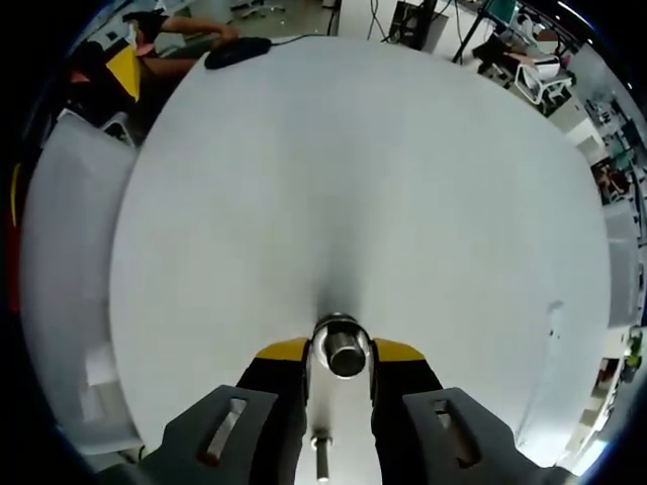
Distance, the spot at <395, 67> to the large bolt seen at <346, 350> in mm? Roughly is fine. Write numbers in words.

Three hundred fifty-one millimetres.

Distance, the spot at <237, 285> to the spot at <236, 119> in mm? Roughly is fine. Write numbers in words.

One hundred seventy-six millimetres.

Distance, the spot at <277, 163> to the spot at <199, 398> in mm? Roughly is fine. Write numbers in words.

Two hundred thirty-five millimetres.

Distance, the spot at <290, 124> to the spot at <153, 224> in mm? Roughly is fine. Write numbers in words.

One hundred seventy-six millimetres.

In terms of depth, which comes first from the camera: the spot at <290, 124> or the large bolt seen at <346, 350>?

The large bolt seen at <346, 350>.

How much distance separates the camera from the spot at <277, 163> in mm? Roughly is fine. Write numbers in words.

One hundred eighty millimetres.

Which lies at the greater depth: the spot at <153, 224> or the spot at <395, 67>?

The spot at <395, 67>.

